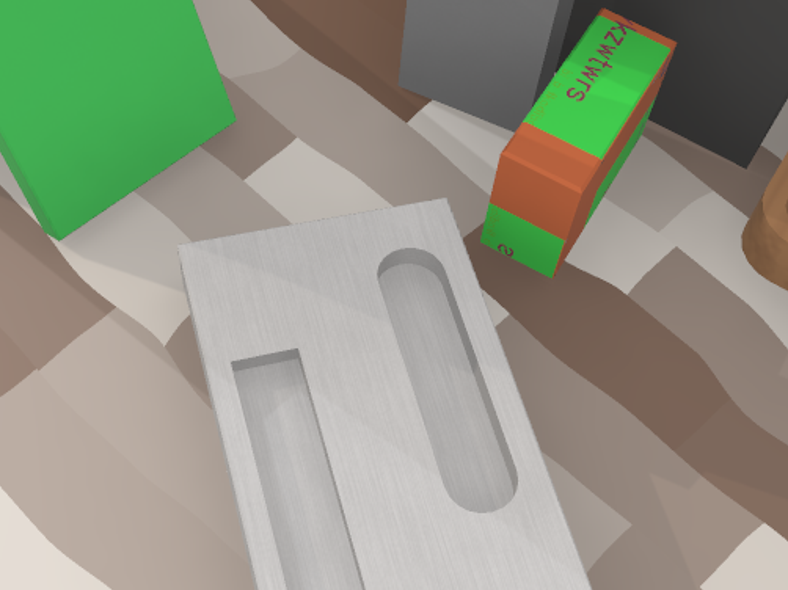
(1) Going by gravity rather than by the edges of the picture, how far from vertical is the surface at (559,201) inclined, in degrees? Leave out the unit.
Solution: 0
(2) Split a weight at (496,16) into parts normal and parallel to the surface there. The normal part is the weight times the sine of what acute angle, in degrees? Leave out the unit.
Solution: 0
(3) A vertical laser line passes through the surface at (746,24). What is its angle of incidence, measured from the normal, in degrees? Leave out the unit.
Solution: 90
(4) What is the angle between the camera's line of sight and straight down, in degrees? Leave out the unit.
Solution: 33
